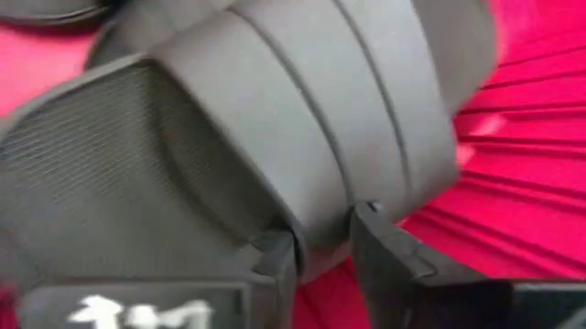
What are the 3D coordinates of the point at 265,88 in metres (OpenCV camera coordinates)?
(-0.009, -0.025, 0.094)

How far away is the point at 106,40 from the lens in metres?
0.18

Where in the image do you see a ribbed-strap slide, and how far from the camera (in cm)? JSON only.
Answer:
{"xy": [302, 128], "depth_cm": 9.8}

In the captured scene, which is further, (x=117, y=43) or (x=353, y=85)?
(x=117, y=43)

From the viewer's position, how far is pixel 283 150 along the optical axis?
9.6 cm

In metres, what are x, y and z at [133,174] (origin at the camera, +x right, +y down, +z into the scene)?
(-0.062, 0.003, 0.113)

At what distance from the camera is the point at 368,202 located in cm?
11.0

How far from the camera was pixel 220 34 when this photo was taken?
3.79 inches

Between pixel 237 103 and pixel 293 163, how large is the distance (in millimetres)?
26

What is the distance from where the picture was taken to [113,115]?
108 mm

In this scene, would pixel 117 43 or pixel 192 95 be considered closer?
pixel 192 95

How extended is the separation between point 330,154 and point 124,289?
7.7 centimetres

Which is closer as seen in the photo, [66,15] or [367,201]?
[367,201]

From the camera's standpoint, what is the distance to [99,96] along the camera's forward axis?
0.11 meters

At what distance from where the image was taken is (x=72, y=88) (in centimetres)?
10.3

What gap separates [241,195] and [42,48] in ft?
0.60

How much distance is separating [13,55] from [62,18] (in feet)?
0.14

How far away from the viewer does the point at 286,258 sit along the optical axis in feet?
0.23
